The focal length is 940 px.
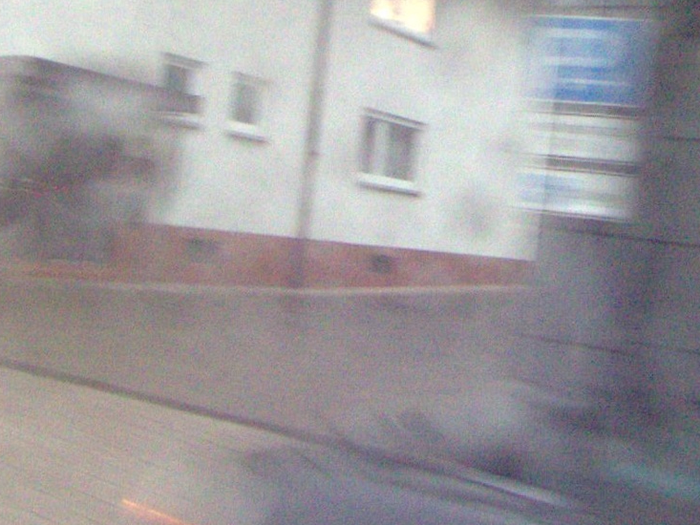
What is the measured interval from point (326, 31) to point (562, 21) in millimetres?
11468

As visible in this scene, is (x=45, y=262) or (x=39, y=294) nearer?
(x=39, y=294)

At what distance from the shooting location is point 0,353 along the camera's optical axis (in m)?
7.71

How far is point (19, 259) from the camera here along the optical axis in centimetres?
1207

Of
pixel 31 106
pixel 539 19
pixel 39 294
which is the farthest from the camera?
pixel 31 106

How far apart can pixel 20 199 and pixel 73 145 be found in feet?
3.28

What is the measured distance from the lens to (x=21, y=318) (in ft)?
30.8

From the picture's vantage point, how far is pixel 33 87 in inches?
470

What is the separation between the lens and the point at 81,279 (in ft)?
40.6

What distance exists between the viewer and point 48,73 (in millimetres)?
11540

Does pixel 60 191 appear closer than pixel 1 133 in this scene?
No

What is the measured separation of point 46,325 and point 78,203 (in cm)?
393

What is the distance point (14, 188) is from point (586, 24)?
926cm

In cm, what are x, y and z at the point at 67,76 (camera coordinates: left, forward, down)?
(360, 1202, -228)

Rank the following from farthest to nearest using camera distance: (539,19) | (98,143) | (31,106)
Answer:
1. (98,143)
2. (31,106)
3. (539,19)

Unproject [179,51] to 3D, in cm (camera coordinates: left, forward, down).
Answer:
(247, 1360, -295)

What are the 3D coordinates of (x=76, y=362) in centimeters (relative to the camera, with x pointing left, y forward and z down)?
(224, 778, 78)

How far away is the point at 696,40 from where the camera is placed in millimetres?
5127

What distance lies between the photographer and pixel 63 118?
12429 mm

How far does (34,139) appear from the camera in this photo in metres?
12.2

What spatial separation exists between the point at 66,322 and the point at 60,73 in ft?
11.0

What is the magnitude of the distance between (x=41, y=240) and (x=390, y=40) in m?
7.64

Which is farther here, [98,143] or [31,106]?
[98,143]
